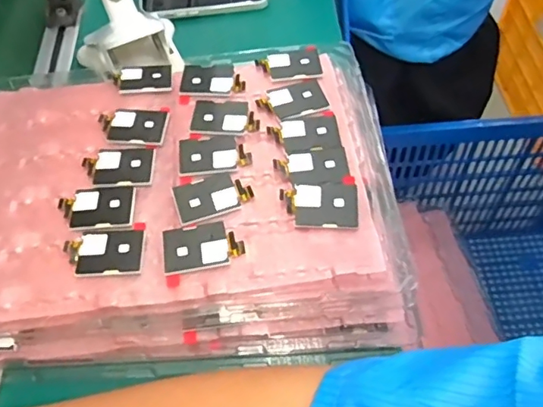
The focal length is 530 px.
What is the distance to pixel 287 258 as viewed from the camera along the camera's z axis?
14.72 inches

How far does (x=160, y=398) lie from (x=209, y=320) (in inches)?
2.59

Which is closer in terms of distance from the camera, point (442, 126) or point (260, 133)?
point (260, 133)

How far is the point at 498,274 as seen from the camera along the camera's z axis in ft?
4.057

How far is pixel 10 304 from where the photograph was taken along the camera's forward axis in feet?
1.193

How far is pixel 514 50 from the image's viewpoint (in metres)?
1.441

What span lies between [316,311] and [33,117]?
30.1 centimetres

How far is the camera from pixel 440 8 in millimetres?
849

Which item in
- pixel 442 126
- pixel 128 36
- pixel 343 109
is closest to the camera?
pixel 343 109

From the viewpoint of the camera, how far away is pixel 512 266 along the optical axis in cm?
124.7

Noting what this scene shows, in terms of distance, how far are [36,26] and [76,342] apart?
16.30 inches

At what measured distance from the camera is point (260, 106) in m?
0.451

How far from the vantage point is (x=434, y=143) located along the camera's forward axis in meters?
1.000

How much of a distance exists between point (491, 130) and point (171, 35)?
658 mm

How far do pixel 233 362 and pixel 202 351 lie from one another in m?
0.024

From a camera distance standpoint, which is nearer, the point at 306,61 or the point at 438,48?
the point at 306,61

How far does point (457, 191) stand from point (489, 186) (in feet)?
0.221

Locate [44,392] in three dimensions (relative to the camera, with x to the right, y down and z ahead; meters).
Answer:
(-0.168, 0.139, 0.385)

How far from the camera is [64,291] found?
14.39 inches

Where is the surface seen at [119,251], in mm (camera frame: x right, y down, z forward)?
(-109, 34, 375)

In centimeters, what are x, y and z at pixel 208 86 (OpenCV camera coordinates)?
(-5.6, -10.4, 46.6)

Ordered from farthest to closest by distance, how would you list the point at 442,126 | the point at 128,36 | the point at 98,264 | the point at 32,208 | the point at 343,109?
1. the point at 442,126
2. the point at 128,36
3. the point at 343,109
4. the point at 32,208
5. the point at 98,264

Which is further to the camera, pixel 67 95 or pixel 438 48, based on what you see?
pixel 438 48
